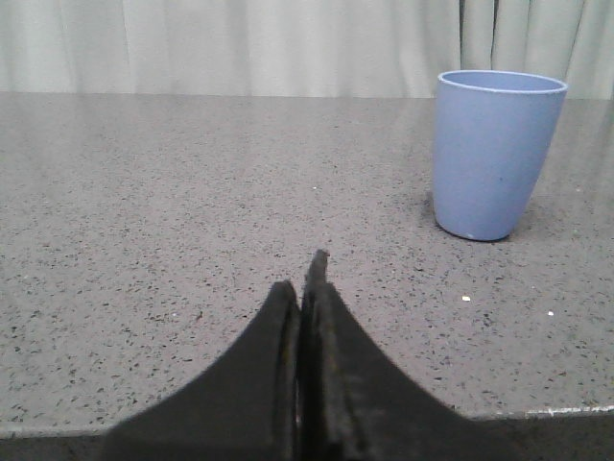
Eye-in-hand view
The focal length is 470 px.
The length of the blue cup is about 12.3 cm.
